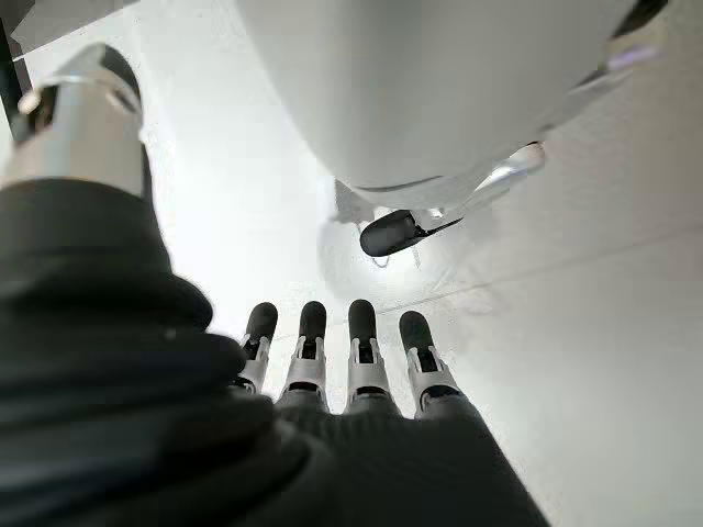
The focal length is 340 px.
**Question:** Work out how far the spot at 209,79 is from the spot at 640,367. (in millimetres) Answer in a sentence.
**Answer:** It comes to 521 mm.

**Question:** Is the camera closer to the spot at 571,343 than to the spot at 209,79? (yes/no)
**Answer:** yes

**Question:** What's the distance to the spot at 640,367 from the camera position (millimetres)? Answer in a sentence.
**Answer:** That's 325 mm.

